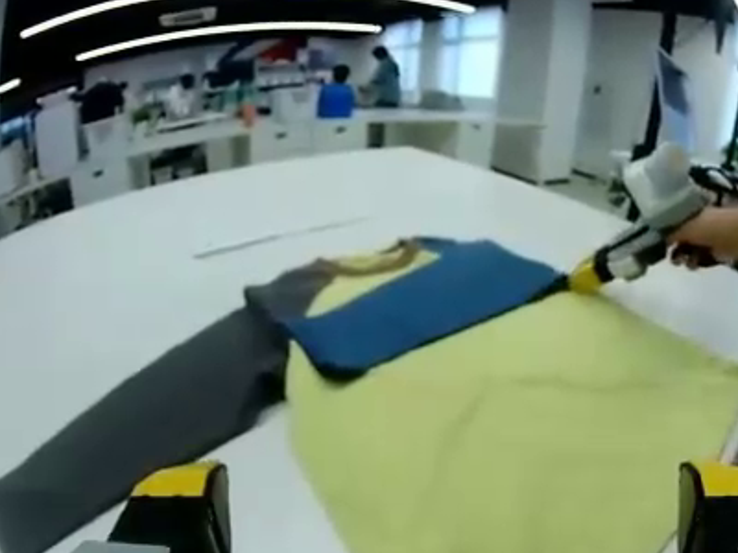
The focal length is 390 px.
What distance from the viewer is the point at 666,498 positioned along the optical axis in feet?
0.524

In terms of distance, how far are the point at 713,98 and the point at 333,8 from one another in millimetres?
5640

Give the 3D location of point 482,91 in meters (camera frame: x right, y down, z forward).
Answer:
(1.420, -2.548, 4.750)

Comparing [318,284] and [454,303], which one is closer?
[454,303]

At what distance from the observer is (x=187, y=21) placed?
15.454 feet

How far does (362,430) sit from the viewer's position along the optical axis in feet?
0.790

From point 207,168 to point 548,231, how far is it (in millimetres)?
4818

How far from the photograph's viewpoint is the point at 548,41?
3411 millimetres

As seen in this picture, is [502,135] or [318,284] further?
[502,135]

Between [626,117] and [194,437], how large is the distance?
5.097 meters

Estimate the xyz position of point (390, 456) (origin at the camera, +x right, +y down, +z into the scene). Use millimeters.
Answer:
(10, 109, 222)

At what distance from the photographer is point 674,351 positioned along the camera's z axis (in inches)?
11.24

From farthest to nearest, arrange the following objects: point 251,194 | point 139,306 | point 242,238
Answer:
point 251,194 → point 242,238 → point 139,306

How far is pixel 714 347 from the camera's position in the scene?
283 millimetres

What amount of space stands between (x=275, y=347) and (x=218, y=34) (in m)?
6.619

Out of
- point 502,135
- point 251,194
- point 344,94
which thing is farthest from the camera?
point 502,135

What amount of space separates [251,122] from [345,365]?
7.930 feet

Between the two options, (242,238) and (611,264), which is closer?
(611,264)

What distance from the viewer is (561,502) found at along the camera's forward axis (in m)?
0.178

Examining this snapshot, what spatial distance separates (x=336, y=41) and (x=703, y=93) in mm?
5417

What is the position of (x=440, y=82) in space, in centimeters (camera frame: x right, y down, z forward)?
(93.3, -293.0, 530.6)

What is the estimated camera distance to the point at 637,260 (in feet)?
1.069

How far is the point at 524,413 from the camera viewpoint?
9.63 inches
